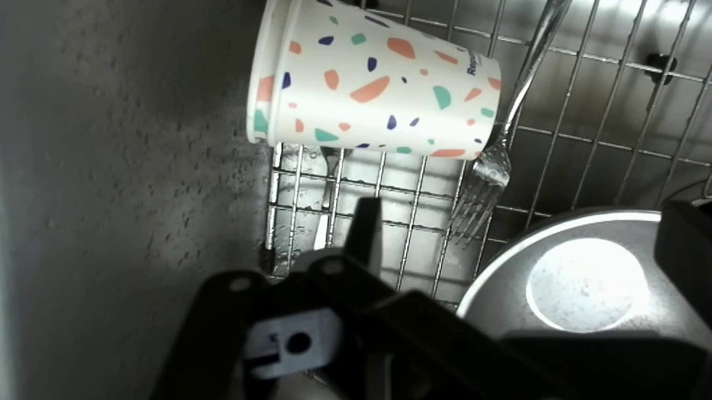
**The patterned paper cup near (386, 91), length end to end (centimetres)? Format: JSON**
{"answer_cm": 11.1}

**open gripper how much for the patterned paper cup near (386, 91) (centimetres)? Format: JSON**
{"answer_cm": 6.5}

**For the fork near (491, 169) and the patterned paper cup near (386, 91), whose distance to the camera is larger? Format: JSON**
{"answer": "fork"}

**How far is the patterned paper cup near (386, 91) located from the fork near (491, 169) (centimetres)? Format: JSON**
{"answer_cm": 12.0}

